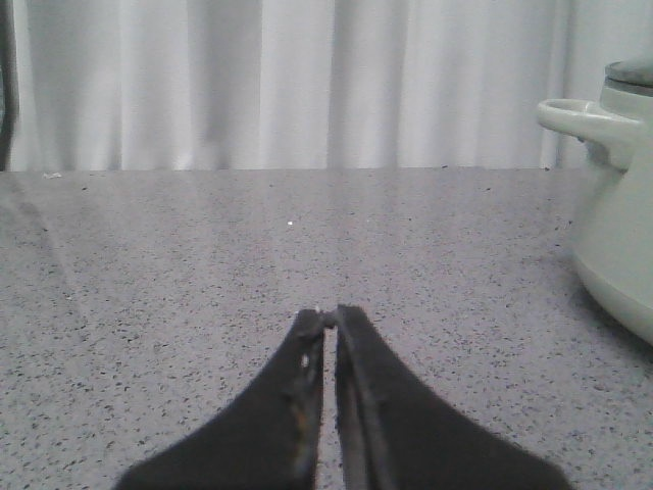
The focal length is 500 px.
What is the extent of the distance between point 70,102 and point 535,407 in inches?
26.15

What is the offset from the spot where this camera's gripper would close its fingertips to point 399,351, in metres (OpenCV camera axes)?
(0.041, 0.038, 0.166)

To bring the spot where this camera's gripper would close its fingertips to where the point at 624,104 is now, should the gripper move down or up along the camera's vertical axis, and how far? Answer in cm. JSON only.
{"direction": "up", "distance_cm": 9.4}

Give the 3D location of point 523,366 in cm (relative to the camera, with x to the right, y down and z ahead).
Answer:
(10.3, 7.5, 26.6)

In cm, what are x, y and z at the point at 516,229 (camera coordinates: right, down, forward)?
(17.0, 0.4, 45.3)

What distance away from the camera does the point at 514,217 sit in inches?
18.86

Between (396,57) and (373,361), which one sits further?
(396,57)

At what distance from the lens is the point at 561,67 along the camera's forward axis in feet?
2.00

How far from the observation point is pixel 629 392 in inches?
9.69

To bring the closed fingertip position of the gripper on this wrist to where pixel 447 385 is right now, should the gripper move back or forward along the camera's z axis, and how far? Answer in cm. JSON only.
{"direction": "forward", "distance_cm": 13.8}

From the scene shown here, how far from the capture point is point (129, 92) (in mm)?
653

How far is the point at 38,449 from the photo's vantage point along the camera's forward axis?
22.2 cm

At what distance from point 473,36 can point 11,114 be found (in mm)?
599

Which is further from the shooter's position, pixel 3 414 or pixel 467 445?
pixel 3 414

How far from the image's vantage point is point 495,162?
2.140 ft

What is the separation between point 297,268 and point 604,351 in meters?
0.21

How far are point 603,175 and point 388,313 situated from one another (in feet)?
0.48

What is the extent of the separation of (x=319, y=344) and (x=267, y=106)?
587 mm

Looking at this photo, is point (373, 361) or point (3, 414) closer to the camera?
point (373, 361)

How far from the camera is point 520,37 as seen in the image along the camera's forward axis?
0.59 m

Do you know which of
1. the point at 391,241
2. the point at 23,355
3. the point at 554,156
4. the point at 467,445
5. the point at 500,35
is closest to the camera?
the point at 467,445

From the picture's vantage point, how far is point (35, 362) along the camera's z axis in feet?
0.92

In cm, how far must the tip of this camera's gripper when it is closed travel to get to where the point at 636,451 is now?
17.2

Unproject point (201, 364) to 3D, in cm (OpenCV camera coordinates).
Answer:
(-6.9, 7.7, 27.6)

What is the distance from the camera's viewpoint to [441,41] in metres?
0.61

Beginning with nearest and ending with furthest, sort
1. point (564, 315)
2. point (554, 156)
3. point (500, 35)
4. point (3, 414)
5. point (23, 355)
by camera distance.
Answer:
point (3, 414) < point (23, 355) < point (564, 315) < point (500, 35) < point (554, 156)

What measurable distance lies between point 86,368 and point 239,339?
83 millimetres
